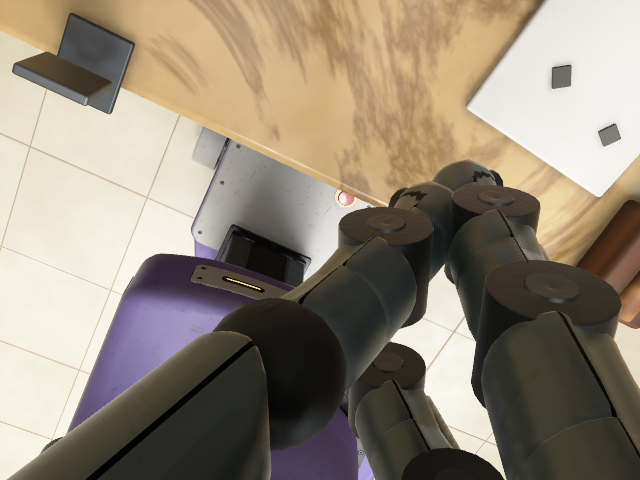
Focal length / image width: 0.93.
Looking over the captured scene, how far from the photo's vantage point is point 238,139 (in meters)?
0.48

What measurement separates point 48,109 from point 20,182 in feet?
0.69

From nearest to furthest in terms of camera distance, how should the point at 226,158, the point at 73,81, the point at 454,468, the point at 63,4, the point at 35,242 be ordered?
the point at 454,468, the point at 73,81, the point at 63,4, the point at 226,158, the point at 35,242

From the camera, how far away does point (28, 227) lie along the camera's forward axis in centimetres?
154.3

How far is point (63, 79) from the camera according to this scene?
1.288 feet

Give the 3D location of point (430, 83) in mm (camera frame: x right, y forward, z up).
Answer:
(85, 459, 120)

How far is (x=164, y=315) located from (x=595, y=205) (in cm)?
37.3

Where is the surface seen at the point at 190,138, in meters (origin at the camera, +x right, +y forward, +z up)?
(-0.311, 1.436, 0.244)

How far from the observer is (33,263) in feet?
5.21

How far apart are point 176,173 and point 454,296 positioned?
0.80 m

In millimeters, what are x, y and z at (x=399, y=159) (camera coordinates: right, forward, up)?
(65, 486, 65)

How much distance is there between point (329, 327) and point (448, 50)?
412mm

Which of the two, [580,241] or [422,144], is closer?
[422,144]

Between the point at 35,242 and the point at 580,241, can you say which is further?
the point at 35,242

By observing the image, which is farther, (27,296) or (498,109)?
(27,296)

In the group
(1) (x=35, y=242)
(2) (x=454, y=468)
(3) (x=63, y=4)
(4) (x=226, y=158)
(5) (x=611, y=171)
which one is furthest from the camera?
(1) (x=35, y=242)

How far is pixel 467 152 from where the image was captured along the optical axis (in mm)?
483

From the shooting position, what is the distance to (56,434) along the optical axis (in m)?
1.85

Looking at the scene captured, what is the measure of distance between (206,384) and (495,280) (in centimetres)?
4.3

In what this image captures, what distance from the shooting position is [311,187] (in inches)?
48.09

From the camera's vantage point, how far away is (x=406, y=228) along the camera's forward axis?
0.10m

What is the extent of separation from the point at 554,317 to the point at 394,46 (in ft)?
1.33

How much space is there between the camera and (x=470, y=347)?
169.2cm
